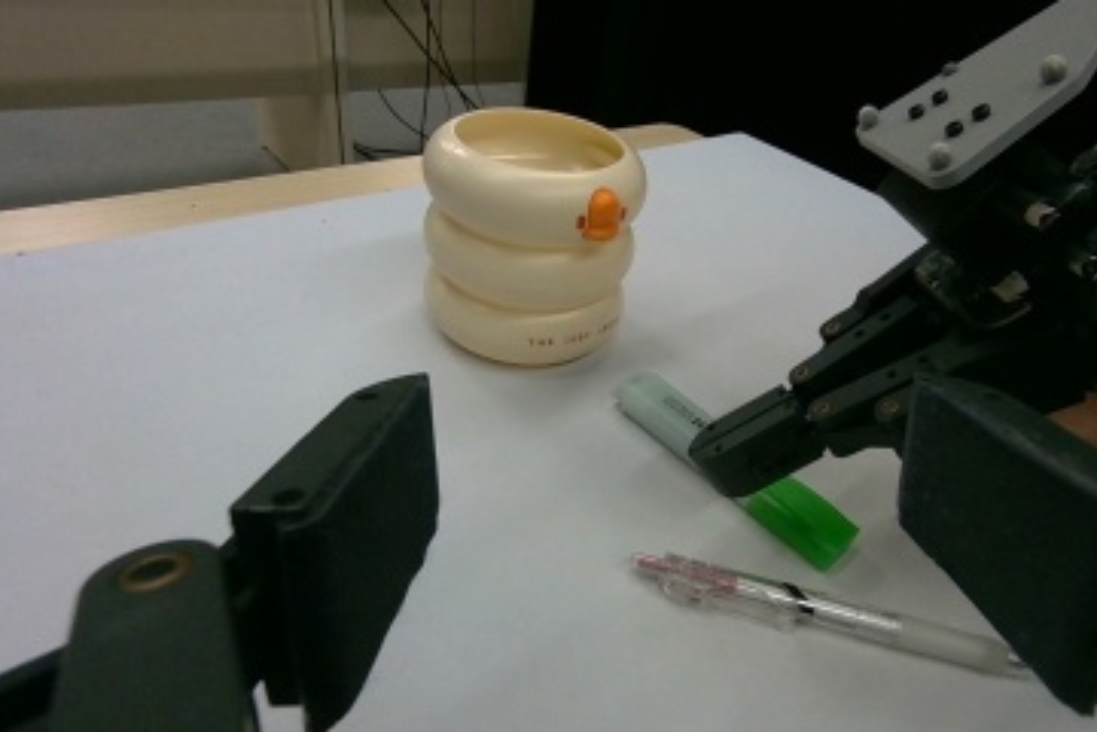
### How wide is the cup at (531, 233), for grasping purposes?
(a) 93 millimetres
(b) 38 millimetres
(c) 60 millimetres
(a) 93 millimetres

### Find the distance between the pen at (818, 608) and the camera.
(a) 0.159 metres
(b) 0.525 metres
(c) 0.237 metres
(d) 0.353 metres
(c) 0.237 metres

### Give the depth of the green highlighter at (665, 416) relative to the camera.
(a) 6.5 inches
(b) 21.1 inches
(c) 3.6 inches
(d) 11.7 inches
(d) 11.7 inches

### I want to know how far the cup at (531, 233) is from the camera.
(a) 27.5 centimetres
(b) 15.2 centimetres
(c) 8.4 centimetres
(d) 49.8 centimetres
(a) 27.5 centimetres

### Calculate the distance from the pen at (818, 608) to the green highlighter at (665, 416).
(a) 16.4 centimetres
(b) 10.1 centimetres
(b) 10.1 centimetres

